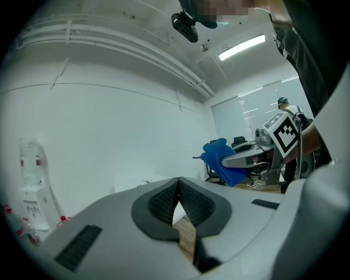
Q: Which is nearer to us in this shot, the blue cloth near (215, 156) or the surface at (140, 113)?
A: The blue cloth near (215, 156) is nearer the lens.
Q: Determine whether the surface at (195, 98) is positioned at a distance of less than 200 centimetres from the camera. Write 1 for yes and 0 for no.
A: 0
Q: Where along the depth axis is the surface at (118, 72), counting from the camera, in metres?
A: The depth is 1.024 metres.
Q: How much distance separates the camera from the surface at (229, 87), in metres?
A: Somewhere near 2.238 metres.
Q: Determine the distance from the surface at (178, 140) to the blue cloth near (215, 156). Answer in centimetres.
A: I'd say 152.7 centimetres.
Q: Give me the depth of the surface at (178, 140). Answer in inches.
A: Estimated at 68.0 inches.
